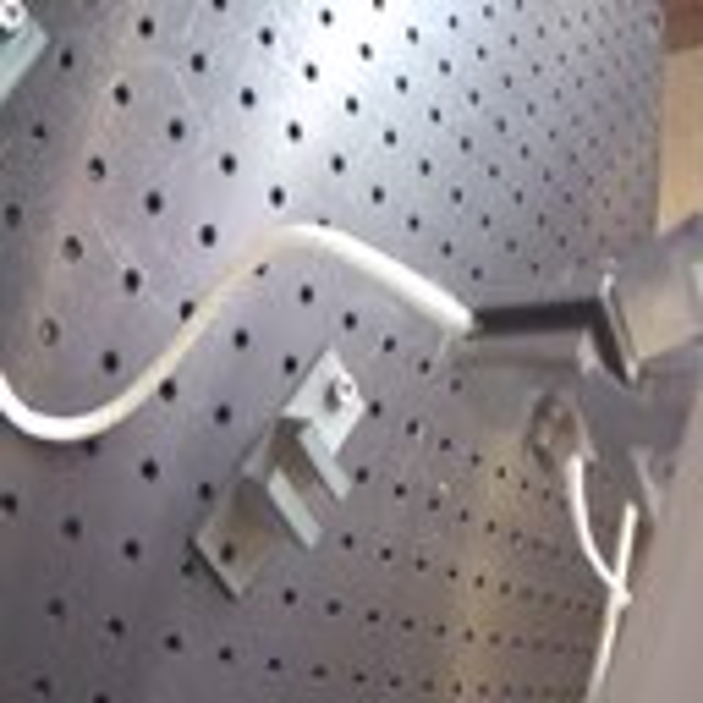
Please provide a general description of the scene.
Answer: The photo shows a metal surface covered in a regular grid of small holes, with a grey pronged bracket mounted on it. A thick white cable curves across the surface towards a metallic device on the right, where thinner white cords are also visible. The image is somewhat blurry, and bright light reflects off the upper part of the metal.
Say which is nearer to the lens: the spot at pixel (562, 90) or the point @ (288, 475). Format: JSON
Answer: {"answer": "point @ (288, 475)"}
Am I right that the spot at pixel (13, 151) is closer to the camera than the spot at pixel (167, 216), or not? Format: JSON
Answer: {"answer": true}
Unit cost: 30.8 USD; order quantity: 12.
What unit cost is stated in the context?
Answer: 30.8 USD
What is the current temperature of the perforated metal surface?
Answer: It cannot be determined from the photo.
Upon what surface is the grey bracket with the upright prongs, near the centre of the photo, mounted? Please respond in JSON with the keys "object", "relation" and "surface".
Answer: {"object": "grey bracket", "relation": "on", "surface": "perforated metal board"}
What's the z-distance of the spot at pixel (442, 112) from the camera? Answer in inches. Format: JSON
Answer: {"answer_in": 11.8}
